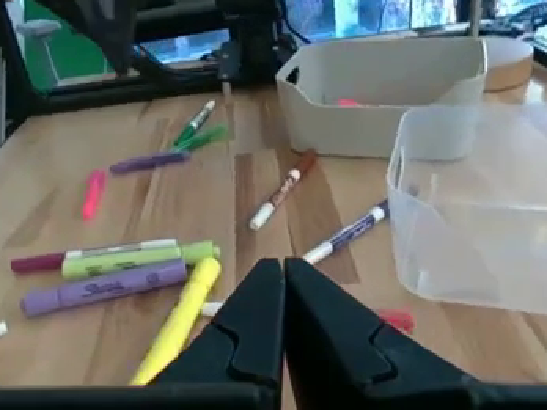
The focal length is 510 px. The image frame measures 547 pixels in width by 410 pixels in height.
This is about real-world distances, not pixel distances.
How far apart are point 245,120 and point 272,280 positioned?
1.825 feet

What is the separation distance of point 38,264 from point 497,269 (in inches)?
13.67

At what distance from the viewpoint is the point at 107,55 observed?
329 millimetres

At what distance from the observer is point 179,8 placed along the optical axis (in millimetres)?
1005

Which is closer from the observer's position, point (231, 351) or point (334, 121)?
point (231, 351)

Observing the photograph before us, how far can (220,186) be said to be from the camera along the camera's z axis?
1.637ft

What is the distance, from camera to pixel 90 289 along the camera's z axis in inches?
14.17

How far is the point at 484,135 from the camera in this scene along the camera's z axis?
0.493 metres

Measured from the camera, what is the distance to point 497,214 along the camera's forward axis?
41.4 cm

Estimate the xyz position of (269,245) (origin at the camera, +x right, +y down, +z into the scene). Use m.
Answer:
(-0.004, 0.032, 0.407)

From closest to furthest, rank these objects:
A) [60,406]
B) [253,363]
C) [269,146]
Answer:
[60,406], [253,363], [269,146]

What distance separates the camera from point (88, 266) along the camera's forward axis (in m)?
0.383

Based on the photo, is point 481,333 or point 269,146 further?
point 269,146

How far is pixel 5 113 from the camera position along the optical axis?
72.3 centimetres

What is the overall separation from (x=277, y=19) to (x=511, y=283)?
1.638 ft

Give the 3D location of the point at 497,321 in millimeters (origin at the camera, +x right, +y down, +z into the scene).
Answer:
(134, 70, 320)

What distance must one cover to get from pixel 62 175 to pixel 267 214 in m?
0.266

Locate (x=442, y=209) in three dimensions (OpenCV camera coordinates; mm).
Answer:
(137, 4, 427)

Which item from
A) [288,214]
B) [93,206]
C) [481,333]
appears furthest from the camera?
[93,206]

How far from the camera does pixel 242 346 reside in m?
0.068

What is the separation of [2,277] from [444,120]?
396mm

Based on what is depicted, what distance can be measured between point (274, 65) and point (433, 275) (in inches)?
18.96

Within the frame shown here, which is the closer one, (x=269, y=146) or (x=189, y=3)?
(x=269, y=146)
